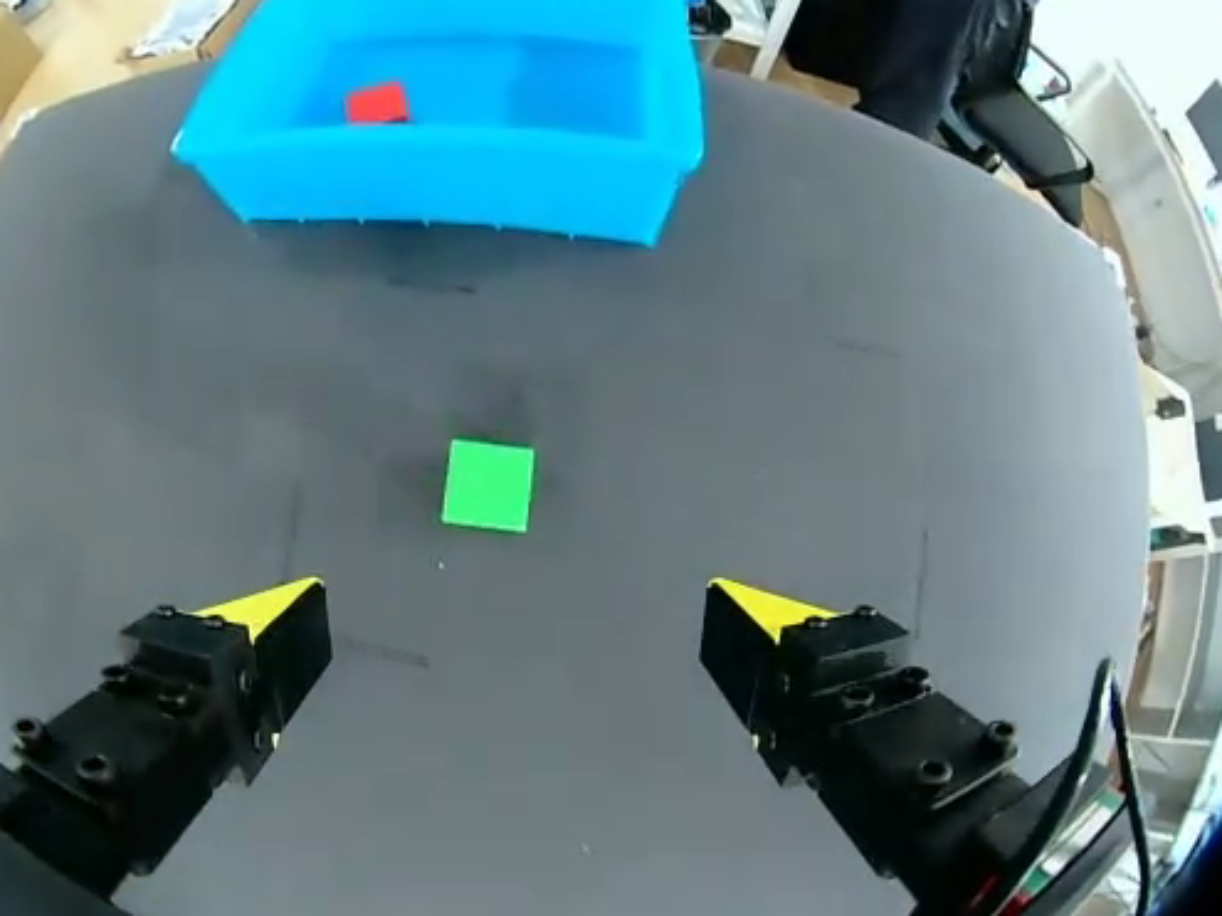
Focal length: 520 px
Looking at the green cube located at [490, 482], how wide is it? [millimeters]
30 mm
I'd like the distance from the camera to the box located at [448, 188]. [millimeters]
204 mm
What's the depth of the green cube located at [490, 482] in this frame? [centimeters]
17.7 cm
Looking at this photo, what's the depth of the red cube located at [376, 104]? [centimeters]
21.7 cm
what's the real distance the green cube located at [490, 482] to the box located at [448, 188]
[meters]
0.122 m
